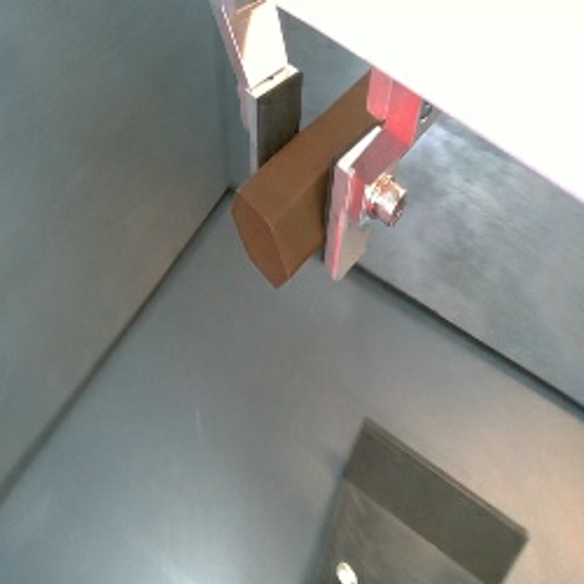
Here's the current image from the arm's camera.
The image puts the point at column 360, row 407 at a depth of 311 mm.
The point at column 515, row 169 and the point at column 213, row 538 differ in depth, and the closer of them is the point at column 213, row 538.
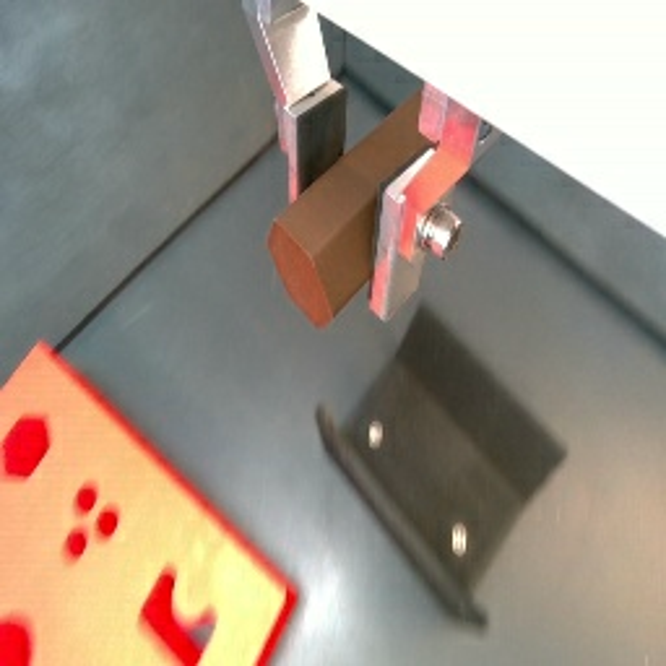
The image puts the point at column 412, row 209 at a depth of 109 mm.
The point at column 19, row 492 and the point at column 157, row 131 differ in depth, and the closer of them is the point at column 19, row 492.
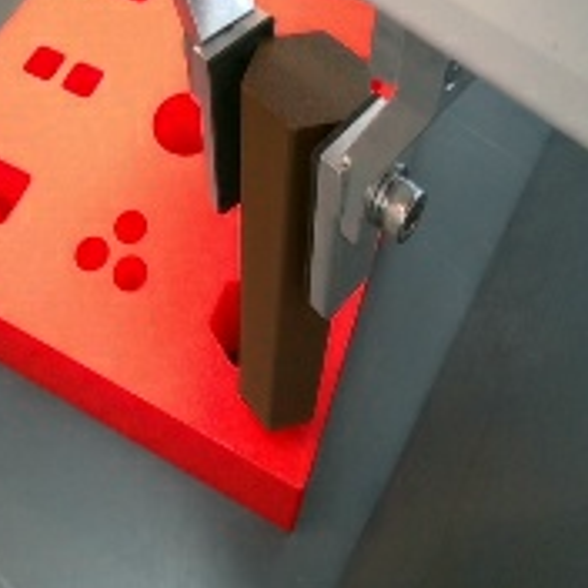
The image puts the point at column 319, row 148 at a depth of 127 mm.
The point at column 569, row 582 and the point at column 168, row 1 differ in depth, and the closer of them is the point at column 569, row 582.
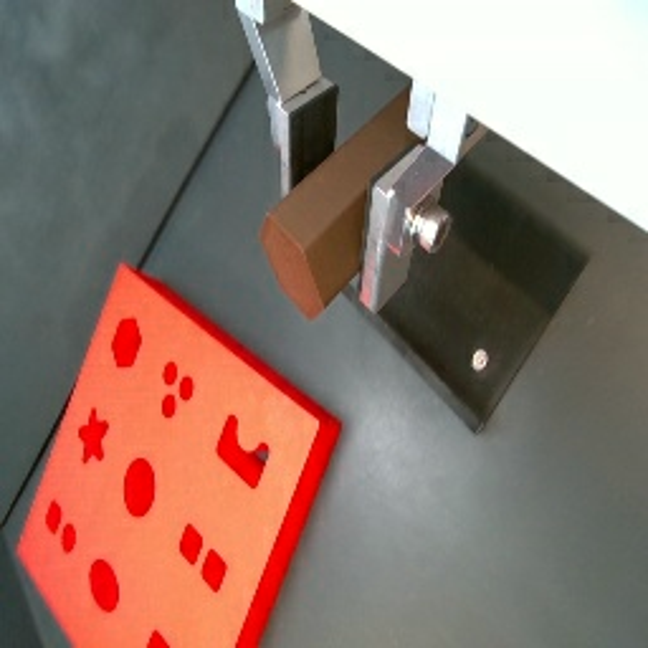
The image puts the point at column 188, row 317 at a depth of 329 mm.
The point at column 59, row 259 and the point at column 380, row 216 differ in depth, and the closer of them is the point at column 380, row 216.
